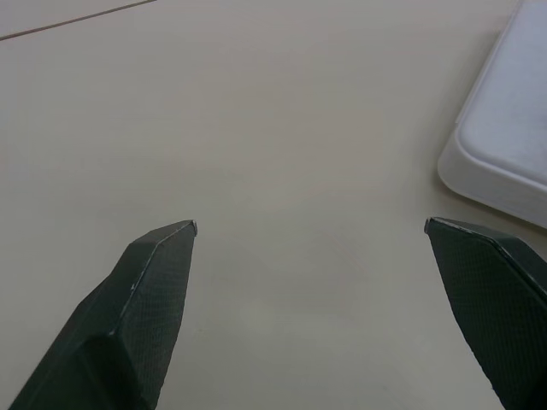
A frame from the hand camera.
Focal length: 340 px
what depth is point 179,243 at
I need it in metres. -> 0.088 m
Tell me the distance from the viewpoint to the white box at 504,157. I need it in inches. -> 5.8 in
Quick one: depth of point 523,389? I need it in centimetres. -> 6.2 cm
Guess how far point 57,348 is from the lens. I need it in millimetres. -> 55 mm
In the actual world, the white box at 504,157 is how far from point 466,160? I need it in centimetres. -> 1.5 cm
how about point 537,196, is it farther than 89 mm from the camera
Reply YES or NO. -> YES
